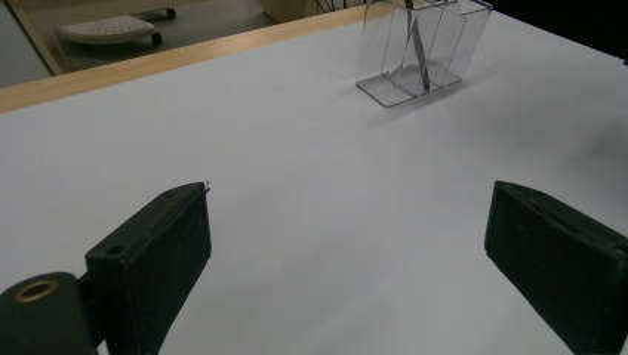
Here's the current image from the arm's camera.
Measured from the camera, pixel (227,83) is 36.9 centimeters away.
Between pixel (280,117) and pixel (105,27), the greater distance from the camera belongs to pixel (105,27).
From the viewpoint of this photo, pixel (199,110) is 33.2 centimeters away.
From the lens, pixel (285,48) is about 43.4 centimeters away.
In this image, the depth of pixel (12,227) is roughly 23.0 centimeters.
